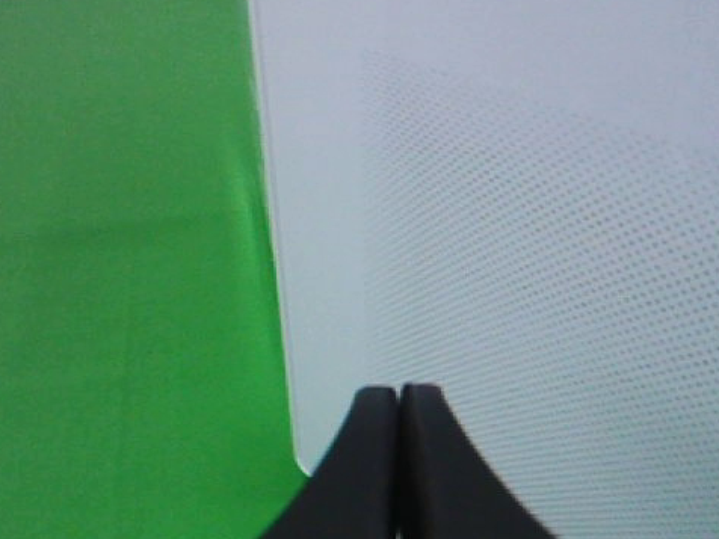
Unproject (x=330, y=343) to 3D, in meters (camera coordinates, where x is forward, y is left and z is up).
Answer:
(0.255, 0.010, -0.025)

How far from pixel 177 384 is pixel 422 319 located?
23.0 centimetres

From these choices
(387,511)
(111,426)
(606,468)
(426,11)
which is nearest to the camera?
(387,511)

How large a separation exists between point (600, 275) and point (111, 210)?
1.493 feet

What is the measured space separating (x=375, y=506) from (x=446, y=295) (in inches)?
4.81

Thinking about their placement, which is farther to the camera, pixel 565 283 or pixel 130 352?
pixel 130 352

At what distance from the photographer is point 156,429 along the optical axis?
1.256 ft

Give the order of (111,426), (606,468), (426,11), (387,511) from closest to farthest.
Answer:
(387,511) → (426,11) → (606,468) → (111,426)

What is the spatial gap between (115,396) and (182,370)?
0.035 m

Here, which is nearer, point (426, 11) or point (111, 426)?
point (426, 11)

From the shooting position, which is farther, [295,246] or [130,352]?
[130,352]

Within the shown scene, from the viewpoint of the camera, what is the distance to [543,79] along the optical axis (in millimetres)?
151

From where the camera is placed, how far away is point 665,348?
16.0cm

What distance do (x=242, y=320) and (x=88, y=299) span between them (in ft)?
0.330

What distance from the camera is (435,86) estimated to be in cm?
17.2

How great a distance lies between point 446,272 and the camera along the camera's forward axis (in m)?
0.198

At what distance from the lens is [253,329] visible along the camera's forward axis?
0.440 m

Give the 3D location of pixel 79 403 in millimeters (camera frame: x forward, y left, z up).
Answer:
(399, 145, -69)

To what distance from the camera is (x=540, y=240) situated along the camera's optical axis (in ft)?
0.558

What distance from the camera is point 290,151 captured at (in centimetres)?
22.3

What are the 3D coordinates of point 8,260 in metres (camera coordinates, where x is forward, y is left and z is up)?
(0.506, 0.230, 0.006)

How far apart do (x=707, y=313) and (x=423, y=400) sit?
74 mm

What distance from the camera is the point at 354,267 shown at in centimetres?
22.6
